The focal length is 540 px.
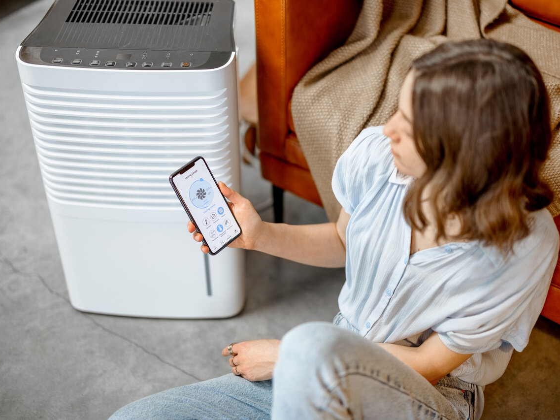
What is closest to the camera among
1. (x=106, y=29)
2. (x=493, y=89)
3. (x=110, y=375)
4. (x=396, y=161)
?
(x=493, y=89)

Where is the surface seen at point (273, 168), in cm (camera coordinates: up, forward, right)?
(10, 135, -2)

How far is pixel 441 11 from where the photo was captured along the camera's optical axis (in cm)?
129

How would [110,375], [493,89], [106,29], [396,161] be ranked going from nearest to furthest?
1. [493,89]
2. [396,161]
3. [106,29]
4. [110,375]

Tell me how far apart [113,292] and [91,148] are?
41 cm

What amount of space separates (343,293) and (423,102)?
435 millimetres

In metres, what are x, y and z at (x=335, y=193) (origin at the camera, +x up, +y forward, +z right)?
(0.03, 0.88, 0.09)

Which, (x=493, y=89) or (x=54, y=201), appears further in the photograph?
(x=54, y=201)

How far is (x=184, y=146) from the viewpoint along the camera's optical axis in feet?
3.22

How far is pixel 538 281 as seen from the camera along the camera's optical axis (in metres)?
0.70

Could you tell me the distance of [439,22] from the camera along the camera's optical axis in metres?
1.29

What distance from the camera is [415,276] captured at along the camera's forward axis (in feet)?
2.54

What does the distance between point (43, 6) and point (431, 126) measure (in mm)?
2495

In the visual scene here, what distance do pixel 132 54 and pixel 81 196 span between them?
0.31 metres

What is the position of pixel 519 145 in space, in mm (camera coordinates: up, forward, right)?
(71, 594, 262)

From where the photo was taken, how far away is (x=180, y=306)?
128 centimetres

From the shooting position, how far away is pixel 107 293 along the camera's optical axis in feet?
4.13

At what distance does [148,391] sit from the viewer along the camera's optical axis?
3.86ft

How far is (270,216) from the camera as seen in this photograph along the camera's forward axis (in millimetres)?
1575

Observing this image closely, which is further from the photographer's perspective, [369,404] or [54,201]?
[54,201]

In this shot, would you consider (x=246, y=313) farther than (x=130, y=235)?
Yes

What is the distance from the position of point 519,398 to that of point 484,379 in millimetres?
394

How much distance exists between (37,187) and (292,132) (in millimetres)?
885
